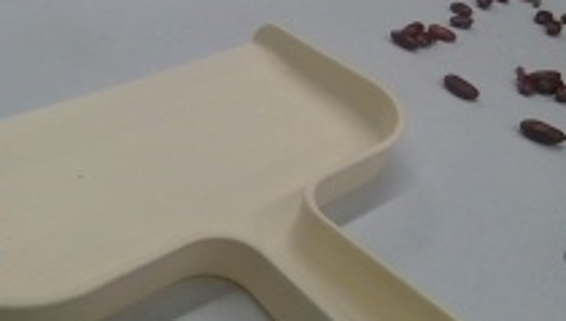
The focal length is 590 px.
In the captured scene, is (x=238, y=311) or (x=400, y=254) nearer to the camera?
(x=238, y=311)

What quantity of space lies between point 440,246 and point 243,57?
124 mm

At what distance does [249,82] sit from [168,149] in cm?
5.8

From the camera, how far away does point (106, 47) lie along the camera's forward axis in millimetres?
269

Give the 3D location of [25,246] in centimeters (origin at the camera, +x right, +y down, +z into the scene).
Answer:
(-7.7, 2.6, 16.7)

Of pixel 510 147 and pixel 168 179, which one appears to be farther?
pixel 510 147

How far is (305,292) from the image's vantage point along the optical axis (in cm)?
14.9

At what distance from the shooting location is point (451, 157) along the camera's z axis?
0.777ft

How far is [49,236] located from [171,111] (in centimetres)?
7.8

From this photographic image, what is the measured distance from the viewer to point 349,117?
238 mm

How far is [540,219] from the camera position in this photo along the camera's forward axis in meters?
0.21

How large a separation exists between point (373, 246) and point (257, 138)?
0.203 feet

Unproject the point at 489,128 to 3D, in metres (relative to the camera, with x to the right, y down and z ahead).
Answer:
(0.086, -0.014, 0.258)

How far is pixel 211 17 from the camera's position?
0.31 m

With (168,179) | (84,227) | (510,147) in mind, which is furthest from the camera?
(510,147)

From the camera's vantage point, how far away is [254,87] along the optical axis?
25.3cm

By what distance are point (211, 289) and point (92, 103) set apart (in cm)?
10.2

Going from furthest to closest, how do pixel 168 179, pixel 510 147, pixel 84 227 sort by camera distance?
1. pixel 510 147
2. pixel 168 179
3. pixel 84 227

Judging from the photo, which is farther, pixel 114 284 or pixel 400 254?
pixel 400 254

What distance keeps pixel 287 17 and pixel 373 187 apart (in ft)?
0.46

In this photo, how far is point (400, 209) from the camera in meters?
0.21

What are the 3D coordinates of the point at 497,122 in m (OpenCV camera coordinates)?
(0.091, -0.016, 0.263)

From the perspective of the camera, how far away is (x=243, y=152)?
8.57 inches
